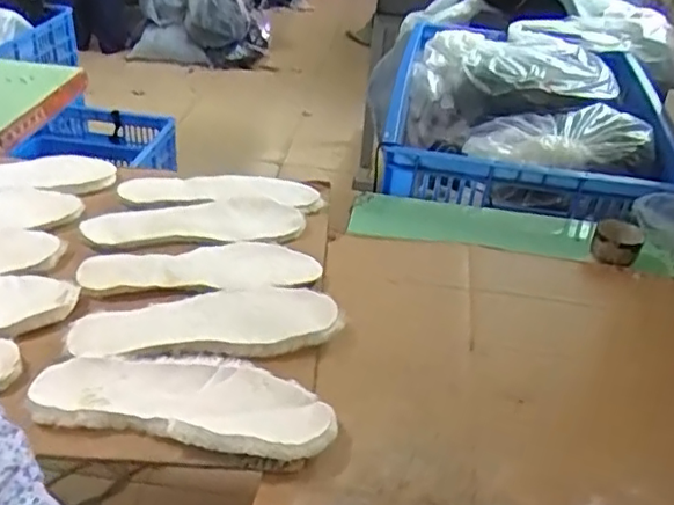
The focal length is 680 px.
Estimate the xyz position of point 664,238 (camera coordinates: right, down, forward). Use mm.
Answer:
(465, -21, 966)

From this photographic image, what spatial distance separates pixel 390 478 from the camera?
59.7 cm

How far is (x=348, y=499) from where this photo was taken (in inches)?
23.05

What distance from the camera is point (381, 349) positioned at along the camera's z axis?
0.742 meters

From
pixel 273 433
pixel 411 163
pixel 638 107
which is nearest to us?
pixel 273 433

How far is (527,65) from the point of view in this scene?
4.345 ft

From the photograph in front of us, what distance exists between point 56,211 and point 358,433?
520 millimetres

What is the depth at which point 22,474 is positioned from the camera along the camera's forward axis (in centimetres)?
35.5

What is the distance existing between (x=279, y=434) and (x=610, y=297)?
0.475 metres

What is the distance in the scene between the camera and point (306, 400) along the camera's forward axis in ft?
2.151

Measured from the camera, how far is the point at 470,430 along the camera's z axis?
2.128ft

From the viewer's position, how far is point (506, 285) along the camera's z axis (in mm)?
832

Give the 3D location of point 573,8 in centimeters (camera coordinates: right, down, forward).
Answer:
(54.4, -56.0, 156.3)

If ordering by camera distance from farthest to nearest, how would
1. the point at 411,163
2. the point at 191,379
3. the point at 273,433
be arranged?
the point at 411,163, the point at 191,379, the point at 273,433

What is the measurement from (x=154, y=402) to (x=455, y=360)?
1.035ft

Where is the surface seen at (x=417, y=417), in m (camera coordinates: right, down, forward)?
(0.079, 0.161, 0.664)

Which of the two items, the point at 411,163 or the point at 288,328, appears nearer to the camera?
the point at 288,328

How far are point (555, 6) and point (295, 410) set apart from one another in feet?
4.411

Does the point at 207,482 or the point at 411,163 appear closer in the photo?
the point at 411,163

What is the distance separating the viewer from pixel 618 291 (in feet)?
2.822

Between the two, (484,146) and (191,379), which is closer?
(191,379)

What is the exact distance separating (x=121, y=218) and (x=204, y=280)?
0.582 ft

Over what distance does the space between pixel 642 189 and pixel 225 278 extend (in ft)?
1.988
